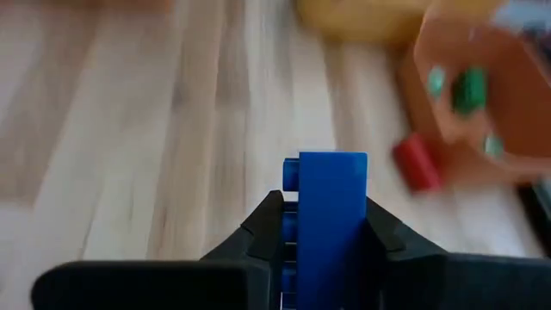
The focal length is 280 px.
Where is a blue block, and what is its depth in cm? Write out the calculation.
Location: (331, 184)
Opposite edges: (297, 231), (362, 231)
Span in the image = 362 - 297 = 65 px
Physical span ≈ 1.8 cm
Depth = focal length * physical span / span in the image = 280 * 1.8 / 65 = 7.8 cm
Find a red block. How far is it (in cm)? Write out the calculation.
Location: (410, 151)
Opposite edges: (404, 140), (429, 190)
Span in the image = sqrt((429 - 404)^2 + (190 - 140)^2) = 56 px
Physical span ≈ 5.7 cm
Depth = focal length * physical span / span in the image = 280 * 5.7 / 56 = 28.5 cm
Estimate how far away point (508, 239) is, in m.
0.297
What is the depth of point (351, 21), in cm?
36.0
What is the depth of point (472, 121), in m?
0.365
